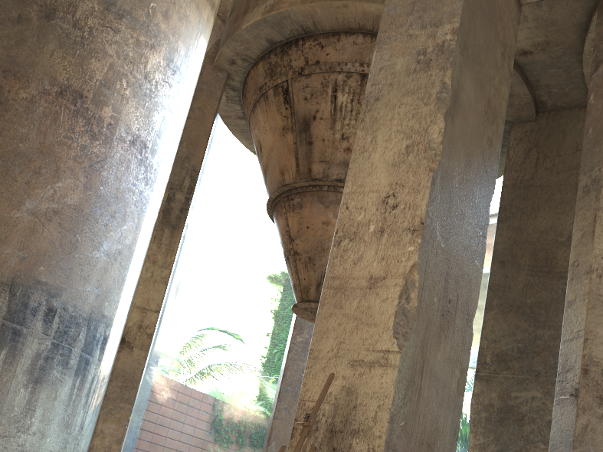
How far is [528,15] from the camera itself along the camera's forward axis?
7055 millimetres

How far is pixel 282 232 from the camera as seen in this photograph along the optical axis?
8144 millimetres

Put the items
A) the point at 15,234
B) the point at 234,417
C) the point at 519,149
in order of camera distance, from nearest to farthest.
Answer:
the point at 519,149 → the point at 15,234 → the point at 234,417

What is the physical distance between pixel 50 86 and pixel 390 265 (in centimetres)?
749

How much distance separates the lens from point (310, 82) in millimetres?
7781

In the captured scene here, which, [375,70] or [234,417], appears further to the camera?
[234,417]

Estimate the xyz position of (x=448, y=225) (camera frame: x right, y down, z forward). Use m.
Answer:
(0.96, 0.00, 4.48)

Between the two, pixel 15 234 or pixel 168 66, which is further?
pixel 168 66

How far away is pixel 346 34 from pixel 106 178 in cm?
458

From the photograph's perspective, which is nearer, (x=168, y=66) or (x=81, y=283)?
(x=81, y=283)

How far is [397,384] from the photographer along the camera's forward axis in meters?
3.75

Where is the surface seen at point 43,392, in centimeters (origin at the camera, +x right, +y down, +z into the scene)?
(-360, 230, 906)

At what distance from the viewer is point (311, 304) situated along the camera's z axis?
7681 mm

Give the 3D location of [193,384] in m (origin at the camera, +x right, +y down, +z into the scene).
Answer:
(-6.11, 8.95, 37.14)

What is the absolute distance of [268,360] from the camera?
142 feet

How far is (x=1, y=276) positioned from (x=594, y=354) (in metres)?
7.38

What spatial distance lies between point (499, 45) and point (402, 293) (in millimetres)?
2446

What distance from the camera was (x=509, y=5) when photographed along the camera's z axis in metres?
5.68

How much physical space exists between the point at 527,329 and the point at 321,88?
3.44 meters

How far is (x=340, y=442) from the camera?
12.2 feet

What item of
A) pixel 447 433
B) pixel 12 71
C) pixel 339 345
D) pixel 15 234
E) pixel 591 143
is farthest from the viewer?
pixel 12 71

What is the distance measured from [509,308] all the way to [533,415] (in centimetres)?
121

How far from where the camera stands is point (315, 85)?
775cm
